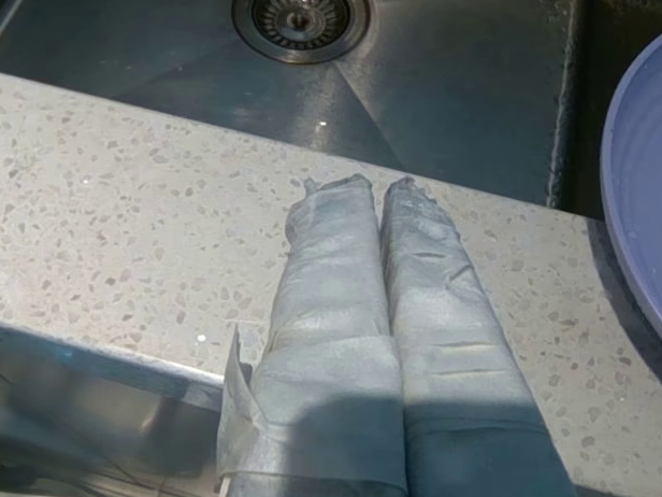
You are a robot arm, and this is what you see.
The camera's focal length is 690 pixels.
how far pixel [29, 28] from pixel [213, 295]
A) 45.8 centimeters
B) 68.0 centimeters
A) 45.8 centimeters

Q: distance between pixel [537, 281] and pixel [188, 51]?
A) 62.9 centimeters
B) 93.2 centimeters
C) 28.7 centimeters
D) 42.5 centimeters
D) 42.5 centimeters

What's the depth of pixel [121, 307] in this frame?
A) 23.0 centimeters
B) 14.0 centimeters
A) 23.0 centimeters

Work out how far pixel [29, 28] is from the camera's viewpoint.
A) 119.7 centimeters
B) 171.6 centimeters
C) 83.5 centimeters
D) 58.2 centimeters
D) 58.2 centimeters

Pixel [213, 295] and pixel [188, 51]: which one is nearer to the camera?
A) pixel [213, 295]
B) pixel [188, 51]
A) pixel [213, 295]

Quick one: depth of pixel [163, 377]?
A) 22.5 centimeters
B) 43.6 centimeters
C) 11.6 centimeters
A) 22.5 centimeters

